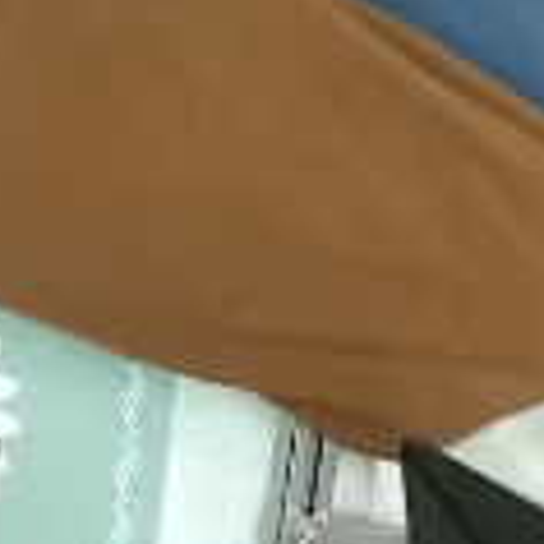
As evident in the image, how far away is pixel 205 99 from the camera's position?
0.441 meters

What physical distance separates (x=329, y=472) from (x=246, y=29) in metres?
0.212

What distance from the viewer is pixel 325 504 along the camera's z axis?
512mm

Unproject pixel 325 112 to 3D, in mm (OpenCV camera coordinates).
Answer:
(22, -66, 438)

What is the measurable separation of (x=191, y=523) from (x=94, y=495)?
0.050 metres

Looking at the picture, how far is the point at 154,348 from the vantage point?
0.477 metres

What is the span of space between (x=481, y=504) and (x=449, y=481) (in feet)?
0.039

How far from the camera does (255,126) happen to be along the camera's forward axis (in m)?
0.442

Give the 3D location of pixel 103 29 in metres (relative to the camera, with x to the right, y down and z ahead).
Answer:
(-0.070, -0.101, 0.437)

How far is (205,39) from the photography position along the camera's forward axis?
1.435 ft

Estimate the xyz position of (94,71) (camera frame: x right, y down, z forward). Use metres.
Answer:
(-0.075, -0.085, 0.440)

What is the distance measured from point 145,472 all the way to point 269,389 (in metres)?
0.083

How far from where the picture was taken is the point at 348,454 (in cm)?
50.8

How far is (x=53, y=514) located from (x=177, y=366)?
0.358 ft

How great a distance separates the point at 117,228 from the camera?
45.4cm

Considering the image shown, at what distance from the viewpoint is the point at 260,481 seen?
1.682 feet

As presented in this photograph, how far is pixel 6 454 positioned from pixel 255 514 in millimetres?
126

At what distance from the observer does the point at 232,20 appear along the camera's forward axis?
438mm
